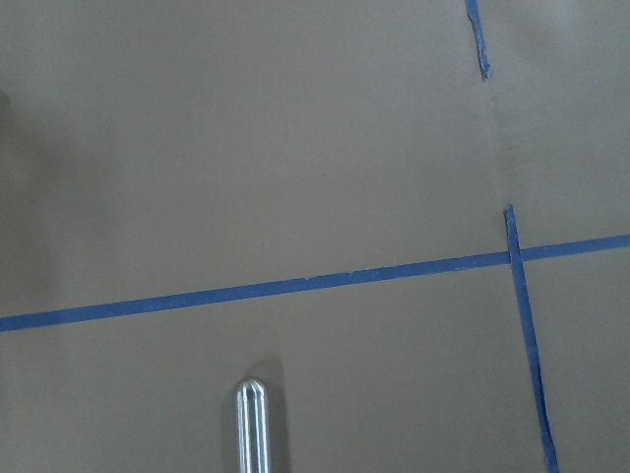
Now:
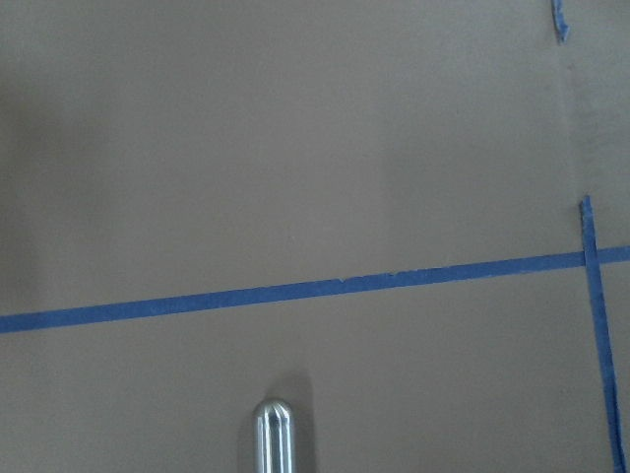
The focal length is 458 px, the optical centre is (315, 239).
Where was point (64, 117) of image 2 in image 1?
[76, 150]
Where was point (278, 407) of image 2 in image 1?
[254, 383]
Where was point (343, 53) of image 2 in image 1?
[304, 93]
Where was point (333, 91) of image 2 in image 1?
[296, 124]
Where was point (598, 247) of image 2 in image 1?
[521, 247]
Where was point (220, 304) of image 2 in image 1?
[205, 301]
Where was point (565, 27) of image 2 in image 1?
[488, 66]
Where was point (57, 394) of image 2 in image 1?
[71, 378]
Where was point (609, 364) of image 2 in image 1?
[534, 345]
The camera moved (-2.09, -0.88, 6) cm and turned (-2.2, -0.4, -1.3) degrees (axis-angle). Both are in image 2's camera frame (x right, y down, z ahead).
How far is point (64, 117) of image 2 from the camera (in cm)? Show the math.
In image 1: (76, 150)
Lens distortion: small
Corrected for the turn = (76, 150) rotated by (2.2, 0.4, 1.3) degrees = (80, 127)
Disparity in x = 80 − 64 = 16 px
Pixels from centre = 80 − 315 = -235 px
Depth = (focal length × move right − pixels from centre × move ahead) ÷ disparity = (458 × (-2.09) − (-235) × 6) ÷ 16 = (-957.22 − (-1410)) ÷ 16 = 452.78 ÷ 16 = 28.3 cm
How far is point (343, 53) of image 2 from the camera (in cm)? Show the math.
In image 1: (304, 93)
Lens distortion: small
Corrected for the turn = (304, 93) rotated by (2.2, 0.4, 1.3) degrees = (311, 73)
Disparity in x = 311 − 343 = -32 px
Pixels from centre = 311 − 315 = -4 px
Depth = (focal length × move right − pixels from centre × move ahead) ÷ disparity = (458 × (-2.09) − (-4) × 6) ÷ (-32) = (-957.22 − (-24)) ÷ (-32) = -933.22 ÷ (-32) = 29.2 cm
